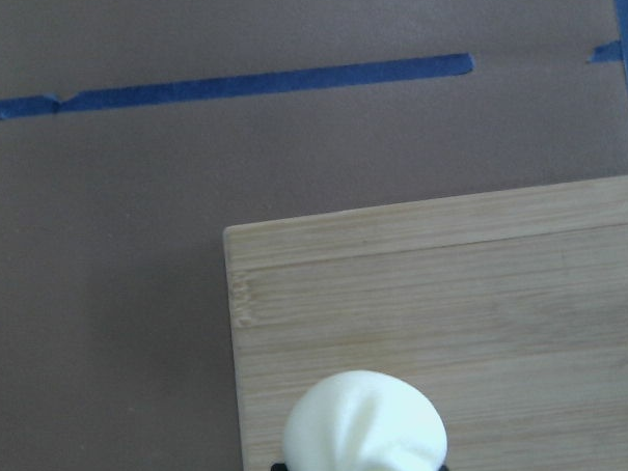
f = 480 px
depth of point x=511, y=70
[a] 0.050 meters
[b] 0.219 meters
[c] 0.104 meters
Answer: b
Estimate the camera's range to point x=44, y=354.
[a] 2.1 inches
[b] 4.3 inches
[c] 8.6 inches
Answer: c
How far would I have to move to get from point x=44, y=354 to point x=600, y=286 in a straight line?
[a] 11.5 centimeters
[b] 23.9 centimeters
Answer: b
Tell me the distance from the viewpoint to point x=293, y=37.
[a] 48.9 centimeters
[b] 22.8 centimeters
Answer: b
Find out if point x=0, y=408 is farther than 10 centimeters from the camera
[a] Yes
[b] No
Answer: a
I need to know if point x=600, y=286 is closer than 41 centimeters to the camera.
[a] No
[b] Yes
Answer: b
